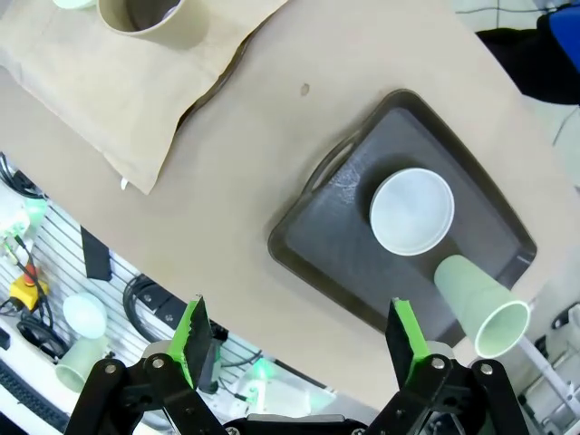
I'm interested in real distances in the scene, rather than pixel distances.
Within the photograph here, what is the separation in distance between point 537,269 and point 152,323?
2.675 feet

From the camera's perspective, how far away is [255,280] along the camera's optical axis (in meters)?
0.482

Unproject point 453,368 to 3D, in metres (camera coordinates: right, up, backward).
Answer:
(0.052, -0.047, -0.092)

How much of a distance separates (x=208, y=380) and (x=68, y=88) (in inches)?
25.24

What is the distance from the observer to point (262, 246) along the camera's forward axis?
1.521 feet

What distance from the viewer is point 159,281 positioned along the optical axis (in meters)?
0.475

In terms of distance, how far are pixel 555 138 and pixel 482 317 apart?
1689 mm

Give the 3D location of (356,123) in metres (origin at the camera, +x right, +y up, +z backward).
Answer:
(0.082, 0.133, -0.412)

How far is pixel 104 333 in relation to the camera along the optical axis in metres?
0.676

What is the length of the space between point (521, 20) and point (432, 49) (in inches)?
57.47

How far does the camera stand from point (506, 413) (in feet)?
0.215

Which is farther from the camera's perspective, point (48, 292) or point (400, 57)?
point (48, 292)

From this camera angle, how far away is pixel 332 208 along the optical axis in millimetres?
445

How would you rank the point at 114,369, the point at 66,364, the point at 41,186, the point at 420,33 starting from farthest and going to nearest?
the point at 66,364
the point at 41,186
the point at 420,33
the point at 114,369

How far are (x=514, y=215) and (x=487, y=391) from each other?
1.532 feet

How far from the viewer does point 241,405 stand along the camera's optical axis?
0.716 meters

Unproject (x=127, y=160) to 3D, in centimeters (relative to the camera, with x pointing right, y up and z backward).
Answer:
(-22.6, 8.7, -40.1)

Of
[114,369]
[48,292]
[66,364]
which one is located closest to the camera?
[114,369]

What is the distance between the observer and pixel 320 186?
435mm

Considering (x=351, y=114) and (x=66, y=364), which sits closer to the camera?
(x=351, y=114)

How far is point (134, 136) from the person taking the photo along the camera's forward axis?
382 mm

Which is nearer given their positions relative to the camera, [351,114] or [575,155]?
[351,114]

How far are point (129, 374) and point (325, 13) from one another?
43.0 centimetres
